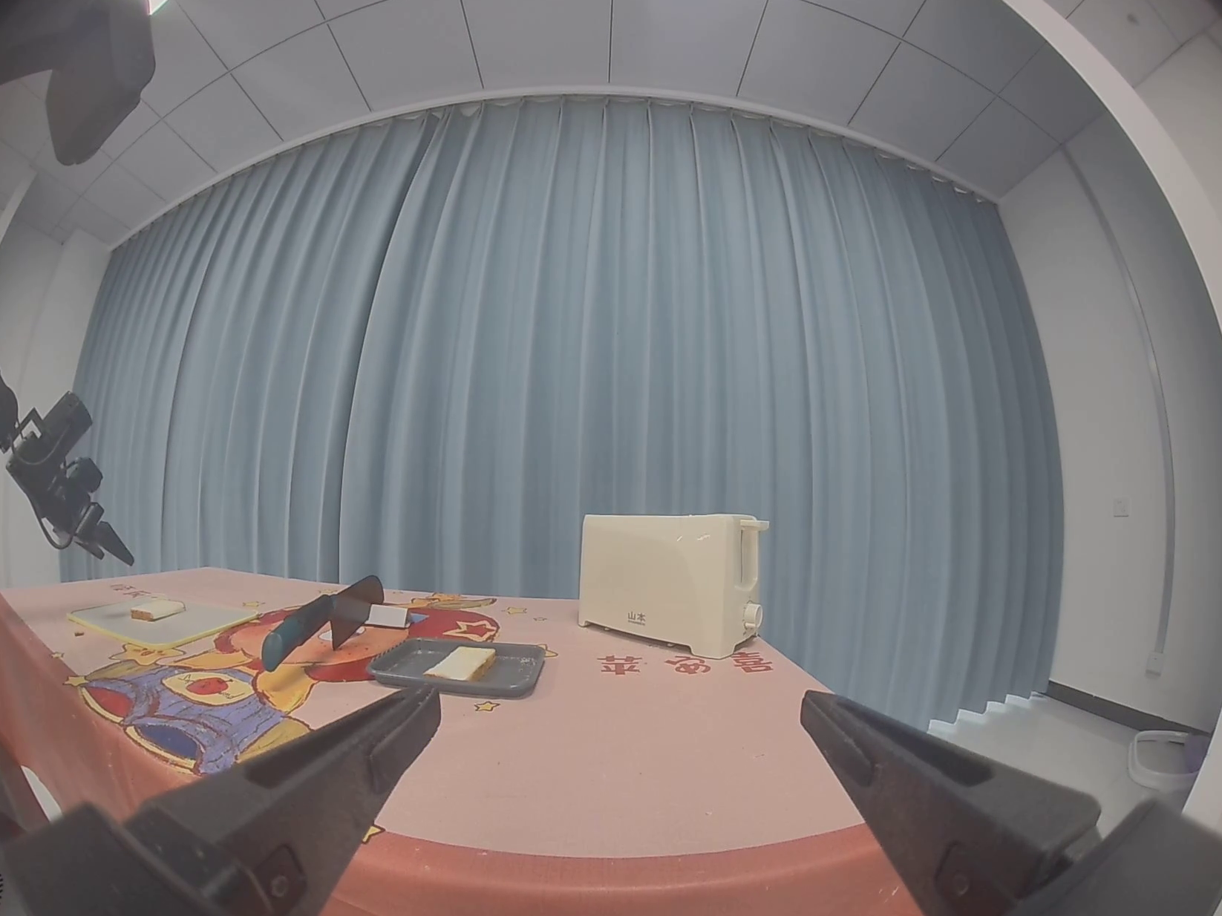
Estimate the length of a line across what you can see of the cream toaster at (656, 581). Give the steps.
Actual size ≈ 23.5 cm
Edges: (580, 577), (758, 588)
Size in pixels = √((758 − 580)² + (588 − 577)²) = 178 px
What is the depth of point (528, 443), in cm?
121.6
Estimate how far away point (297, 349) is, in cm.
118.5
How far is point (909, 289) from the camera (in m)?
1.297
